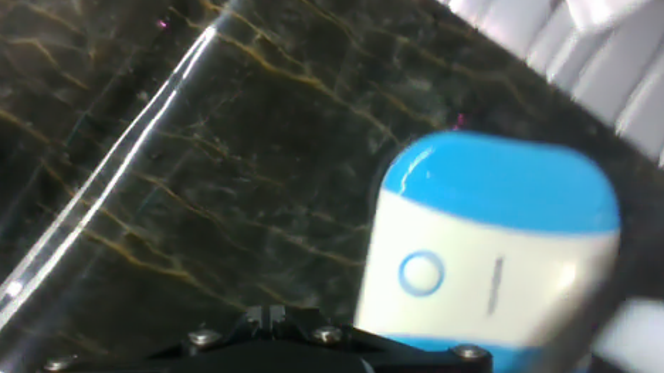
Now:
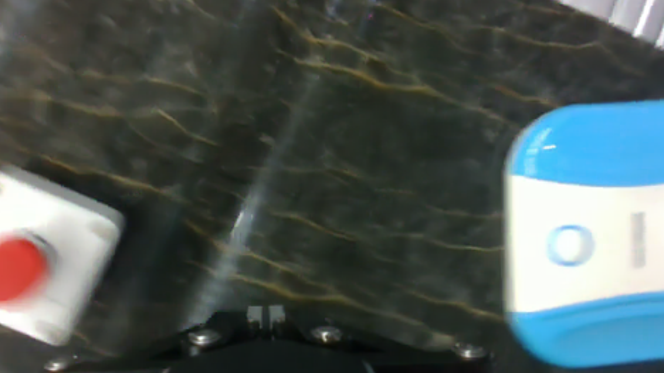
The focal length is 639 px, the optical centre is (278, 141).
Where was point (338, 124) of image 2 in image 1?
[217, 97]
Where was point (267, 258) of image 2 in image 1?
[116, 217]
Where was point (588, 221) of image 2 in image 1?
[445, 254]
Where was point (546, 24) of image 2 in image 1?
[454, 46]
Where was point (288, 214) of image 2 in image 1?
[147, 177]
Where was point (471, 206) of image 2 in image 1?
[338, 213]
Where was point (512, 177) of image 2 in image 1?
[383, 193]
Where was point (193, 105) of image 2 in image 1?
[72, 44]
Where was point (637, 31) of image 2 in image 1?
[550, 76]
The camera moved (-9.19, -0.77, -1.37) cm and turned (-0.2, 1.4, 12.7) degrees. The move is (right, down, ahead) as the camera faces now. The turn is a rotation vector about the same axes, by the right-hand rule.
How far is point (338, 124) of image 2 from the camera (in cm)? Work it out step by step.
Same point in image 1: (217, 97)
Lens distortion: small
Without the rotation = (217, 97) rotated by (0.2, -1.4, -12.7) degrees = (193, 111)
Shift in x = 193 − 338 = -145 px
Pixels from centre = 193 − 278 = -85 px
Depth = (focal length × move right − pixels from centre × move ahead) ÷ shift = (639 × (-9.19) − (-85) × (-1.37)) ÷ (-145) = (-5872.41 − 116.45) ÷ (-145) = -5988.86 ÷ (-145) = 41.3 cm
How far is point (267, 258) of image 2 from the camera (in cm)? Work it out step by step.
Same point in image 1: (116, 217)
Lens distortion: small
Without the rotation = (116, 217) rotated by (0.2, -1.4, -12.7) degrees = (120, 251)
Shift in x = 120 − 267 = -147 px
Pixels from centre = 120 − 278 = -158 px
Depth = (focal length × move right − pixels from centre × move ahead) ÷ shift = (639 × (-9.19) − (-158) × (-1.37)) ÷ (-147) = (-5872.41 − 216.46) ÷ (-147) = -6088.87 ÷ (-147) = 41.4 cm
